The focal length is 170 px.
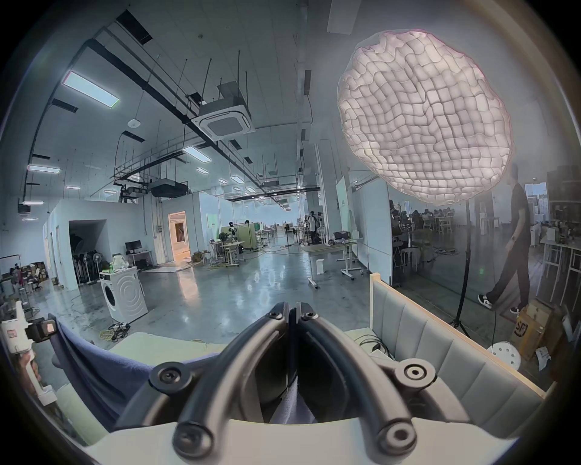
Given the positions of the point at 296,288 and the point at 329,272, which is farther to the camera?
the point at 329,272

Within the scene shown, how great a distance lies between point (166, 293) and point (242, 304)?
2.23 meters

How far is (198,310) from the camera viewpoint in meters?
2.58

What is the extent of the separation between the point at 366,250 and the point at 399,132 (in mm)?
3234

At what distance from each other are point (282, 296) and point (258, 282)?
1020 mm

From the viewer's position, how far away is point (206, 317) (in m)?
2.35

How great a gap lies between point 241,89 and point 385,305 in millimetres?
5528

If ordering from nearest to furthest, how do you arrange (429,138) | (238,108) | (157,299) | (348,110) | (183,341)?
1. (429,138)
2. (348,110)
3. (183,341)
4. (238,108)
5. (157,299)

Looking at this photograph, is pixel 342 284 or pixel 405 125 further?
pixel 342 284

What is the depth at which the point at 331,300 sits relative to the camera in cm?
255.5

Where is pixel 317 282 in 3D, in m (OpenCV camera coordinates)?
(0.554, 1.009, 3.373)

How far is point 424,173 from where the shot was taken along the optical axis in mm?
629

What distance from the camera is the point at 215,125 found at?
2704 mm

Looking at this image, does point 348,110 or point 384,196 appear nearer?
point 348,110

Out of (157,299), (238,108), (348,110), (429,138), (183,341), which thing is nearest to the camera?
(429,138)

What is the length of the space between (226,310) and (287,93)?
18.424ft

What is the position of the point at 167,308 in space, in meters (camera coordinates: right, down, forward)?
(-2.360, 1.462, 2.552)

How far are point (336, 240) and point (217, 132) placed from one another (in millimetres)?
3357

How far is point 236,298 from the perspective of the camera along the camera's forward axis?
119.49 inches

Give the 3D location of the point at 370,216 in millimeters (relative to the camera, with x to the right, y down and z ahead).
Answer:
(1542, -309, 3101)

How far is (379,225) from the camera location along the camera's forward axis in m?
2.73

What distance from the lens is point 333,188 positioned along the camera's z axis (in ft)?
18.53

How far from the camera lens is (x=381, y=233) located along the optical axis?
2698 mm
